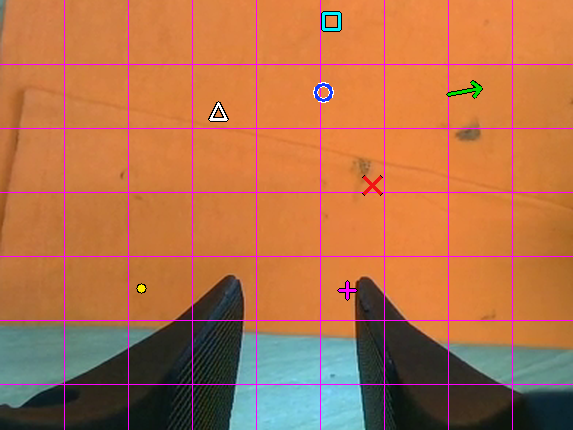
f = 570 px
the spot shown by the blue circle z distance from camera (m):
0.34
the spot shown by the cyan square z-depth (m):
0.34
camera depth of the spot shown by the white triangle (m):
0.32
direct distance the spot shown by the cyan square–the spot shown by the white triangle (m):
0.09
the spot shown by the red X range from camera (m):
0.35
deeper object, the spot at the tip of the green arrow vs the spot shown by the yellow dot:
spot at the tip of the green arrow
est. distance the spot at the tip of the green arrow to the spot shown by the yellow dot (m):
0.26
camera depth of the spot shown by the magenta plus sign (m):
0.34
